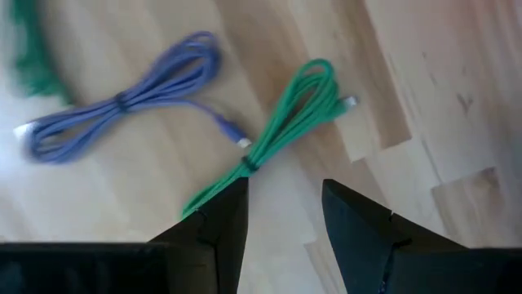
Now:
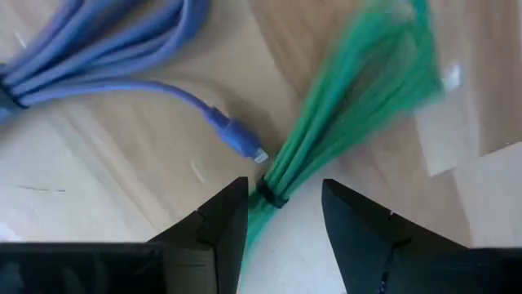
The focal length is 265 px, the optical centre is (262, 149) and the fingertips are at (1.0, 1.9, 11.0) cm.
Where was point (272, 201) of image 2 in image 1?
[250, 167]
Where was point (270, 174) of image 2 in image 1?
[250, 152]
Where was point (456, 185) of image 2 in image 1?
[369, 168]
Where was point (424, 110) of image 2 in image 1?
[340, 120]
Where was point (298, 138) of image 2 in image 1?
[269, 124]
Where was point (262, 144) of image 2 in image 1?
[245, 135]
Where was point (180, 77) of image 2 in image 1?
[203, 99]
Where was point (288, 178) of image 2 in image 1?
[260, 151]
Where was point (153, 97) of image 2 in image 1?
[188, 110]
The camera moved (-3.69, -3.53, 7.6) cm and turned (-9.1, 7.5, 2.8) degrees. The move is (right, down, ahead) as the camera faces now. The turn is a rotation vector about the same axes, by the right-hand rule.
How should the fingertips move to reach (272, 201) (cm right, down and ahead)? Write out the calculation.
In image 1: (250, 167)
Lens distortion: small
With the camera's turn undone = (250, 167) rotated by (9.1, -7.5, -2.8) degrees = (215, 126)
Shift in y = 126 - 201 = -75 px
Pixels from centre = 126 - 149 = -23 px
Depth = (focal length × move down - pixels from centre × move ahead) / shift = (265 × (-3.53) - (-23) × 7.6) / (-75) = (-935.45 - (-174.8)) / (-75) = -760.65 / (-75) = 10.1 cm
Right of the camera = (x - centre x) × depth / focal length = (272 - 262) × 10.1 / 265 = 0.4 cm
Down from the camera = (y - centre y) × depth / focal length = (201 - 149) × 10.1 / 265 = 2.0 cm
From the fingertips = (right, down, depth) - fingertips = (0.4, 2.0, 10.1) - (1.0, 1.9, 11.0) = (-0.6, 0.1, -0.9) cm
Between the fingers? yes
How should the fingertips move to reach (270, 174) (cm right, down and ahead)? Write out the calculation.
In image 1: (250, 152)
Lens distortion: small
With the camera's turn undone = (250, 152) rotated by (9.1, -7.5, -2.8) degrees = (214, 111)
Shift in y = 111 - 174 = -63 px
Pixels from centre = 111 - 149 = -38 px
Depth = (focal length × move down - pixels from centre × move ahead) / shift = (265 × (-3.53) - (-38) × 7.6) / (-63) = (-935.45 - (-288.8)) / (-63) = -646.65 / (-63) = 10.3 cm
Right of the camera = (x - centre x) × depth / focal length = (270 - 262) × 10.3 / 265 = 0.3 cm
Down from the camera = (y - centre y) × depth / focal length = (174 - 149) × 10.3 / 265 = 1.0 cm
From the fingertips = (right, down, depth) - fingertips = (0.3, 1.0, 10.3) - (1.0, 1.9, 11.0) = (-0.7, -0.9, -0.7) cm
Between the fingers? maybe
